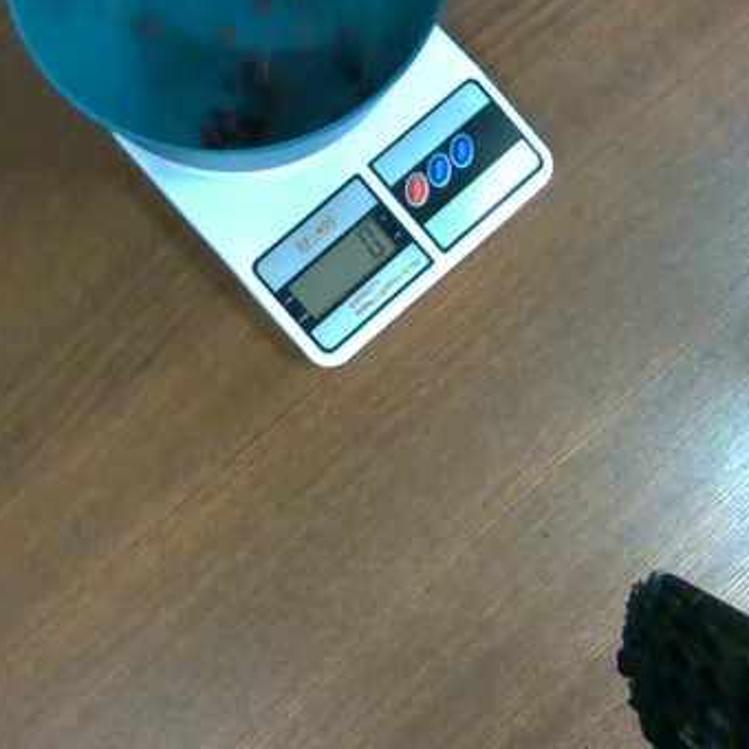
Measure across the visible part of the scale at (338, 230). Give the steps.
True span ≈ 15.3 cm
Edge pixels: (222, 258), (461, 49)
Span in the image = √((461 − 222)² + (258 − 49)²) = 317 px
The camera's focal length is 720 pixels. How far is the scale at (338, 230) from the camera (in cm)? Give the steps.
Distance from the camera = focal length × true span ÷ span in the image = 720 × 15.3 ÷ 317 = 34.8 cm
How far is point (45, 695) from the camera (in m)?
0.331
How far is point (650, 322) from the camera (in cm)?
34.9
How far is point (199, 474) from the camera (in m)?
0.342
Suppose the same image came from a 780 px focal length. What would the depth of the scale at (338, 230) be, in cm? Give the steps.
Distance from the camera = focal length × true span ÷ span in the image = 780 × 15.3 ÷ 317 = 37.6 cm
